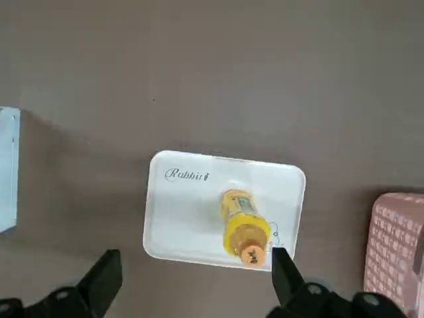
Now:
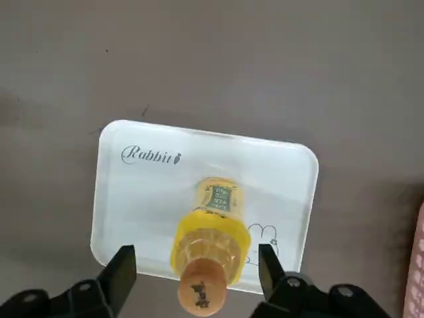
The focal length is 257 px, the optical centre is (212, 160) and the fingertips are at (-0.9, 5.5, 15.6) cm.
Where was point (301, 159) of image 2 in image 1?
[293, 176]
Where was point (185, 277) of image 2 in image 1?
[243, 249]
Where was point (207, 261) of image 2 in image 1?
[253, 240]
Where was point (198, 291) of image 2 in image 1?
[251, 255]
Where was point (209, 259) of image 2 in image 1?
[254, 239]
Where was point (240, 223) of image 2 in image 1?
[264, 220]
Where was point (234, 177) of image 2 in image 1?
[248, 189]
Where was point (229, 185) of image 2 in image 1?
[246, 195]
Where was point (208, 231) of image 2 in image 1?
[248, 225]
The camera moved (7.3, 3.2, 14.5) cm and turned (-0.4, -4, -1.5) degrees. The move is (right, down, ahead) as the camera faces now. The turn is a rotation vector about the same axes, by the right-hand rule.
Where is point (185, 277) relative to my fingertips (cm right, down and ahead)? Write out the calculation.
Same point in image 1: (243, 249)
Lens distortion: small
Corrected for the turn = (243, 249) rotated by (0.4, 4, 1.5) degrees = (259, 249)
Shift in x = 259 - 185 = 74 px
Pixels from centre = 259 - 212 = 47 px
Depth = (focal length * move right - pixels from centre * move ahead) / shift = (257 * 7.3 - 47 * 14.5) / 74 = (1876.1 - 681.5) / 74 = 1194.6 / 74 = 16.1 cm
Right of the camera: about -1.8 cm
Down from the camera: about 7.5 cm
From the fingertips = (right, down, depth) - fingertips = (-1.8, 7.5, 16.1) - (-0.9, 5.5, 15.6) = (-0.9, 2.0, 0.5) cm
Between the fingers? no
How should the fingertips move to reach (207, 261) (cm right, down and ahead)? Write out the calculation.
Same point in image 1: (253, 240)
Lens distortion: small
Corrected for the turn = (253, 240) rotated by (0.4, 4, 1.5) degrees = (269, 240)
Shift in x = 269 - 207 = 62 px
Pixels from centre = 269 - 212 = 57 px
Depth = (focal length * move right - pixels from centre * move ahead) / shift = (257 * 7.3 - 57 * 14.5) / 62 = (1876.1 - 826.5) / 62 = 1049.6 / 62 = 16.9 cm
Right of the camera = (x - centre x) * depth / focal length = (207 - 212) * 16.9 / 257 = -0.3 cm
Down from the camera = (y - centre y) * depth / focal length = (261 - 160) * 16.9 / 257 = 6.6 cm
From the fingertips = (right, down, depth) - fingertips = (-0.3, 6.6, 16.9) - (-0.9, 5.5, 15.6) = (0.6, 1.1, 1.3) cm
Between the fingers? maybe
